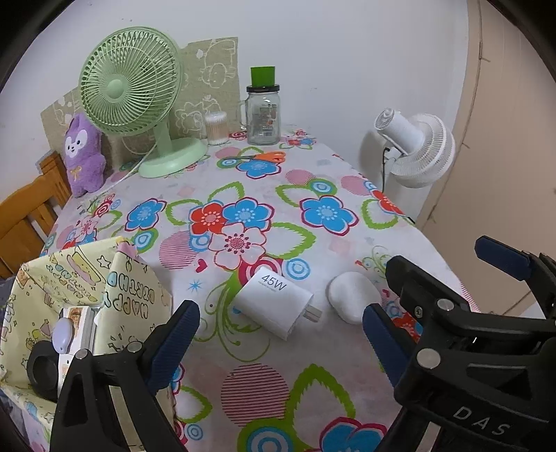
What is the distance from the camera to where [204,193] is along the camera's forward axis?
32.6 cm

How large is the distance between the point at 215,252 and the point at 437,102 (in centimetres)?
109.4

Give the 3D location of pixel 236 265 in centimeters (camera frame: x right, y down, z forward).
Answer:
(-4.8, 2.4, 23.2)

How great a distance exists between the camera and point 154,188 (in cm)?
34.7

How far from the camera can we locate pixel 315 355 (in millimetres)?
167

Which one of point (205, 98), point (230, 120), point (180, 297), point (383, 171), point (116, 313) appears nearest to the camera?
point (116, 313)

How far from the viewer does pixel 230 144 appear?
0.458 metres

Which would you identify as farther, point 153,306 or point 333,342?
point 333,342

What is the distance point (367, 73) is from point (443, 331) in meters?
0.762

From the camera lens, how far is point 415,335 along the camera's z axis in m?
0.171

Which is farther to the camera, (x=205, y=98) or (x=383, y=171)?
(x=383, y=171)

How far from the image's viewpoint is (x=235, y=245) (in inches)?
9.88

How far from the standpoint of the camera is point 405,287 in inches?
3.24

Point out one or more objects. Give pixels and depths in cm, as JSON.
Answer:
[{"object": "white charger", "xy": [275, 303], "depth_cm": 17.5}, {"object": "floral counter", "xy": [313, 181], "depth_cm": 34.6}]

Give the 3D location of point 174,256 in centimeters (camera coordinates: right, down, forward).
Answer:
(-13.0, 1.6, 23.9)

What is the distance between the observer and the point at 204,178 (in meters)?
0.358

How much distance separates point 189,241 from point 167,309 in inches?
3.94

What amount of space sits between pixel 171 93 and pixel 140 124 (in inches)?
3.20
